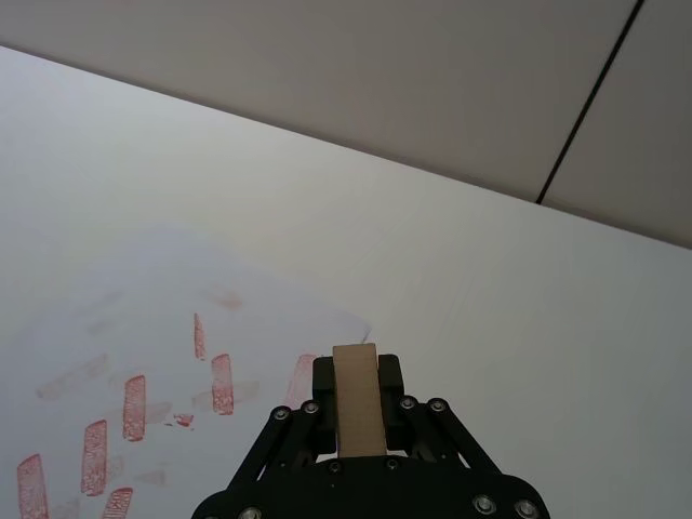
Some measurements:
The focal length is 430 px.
What's the depth of the stamp at x=357, y=401 in this frame?
~16.2 cm.
How far into the scene is the surface at x=136, y=389, counting from the camera?
~27.1 cm.
how much further is the surface at x=169, y=212 than the surface at x=659, y=81 from the cam
~8.7 cm.
